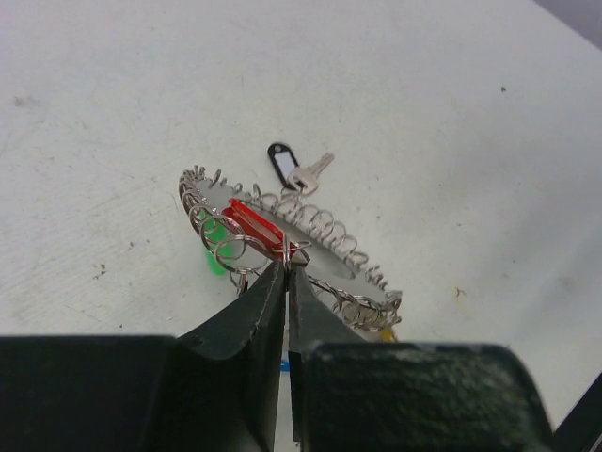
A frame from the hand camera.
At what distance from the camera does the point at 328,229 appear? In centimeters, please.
about 28.8 cm

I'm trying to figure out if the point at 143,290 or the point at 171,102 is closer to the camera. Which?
the point at 143,290

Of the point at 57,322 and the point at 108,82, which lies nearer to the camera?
the point at 57,322

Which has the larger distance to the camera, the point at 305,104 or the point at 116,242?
the point at 305,104

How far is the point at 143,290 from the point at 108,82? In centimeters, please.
about 20.0 cm

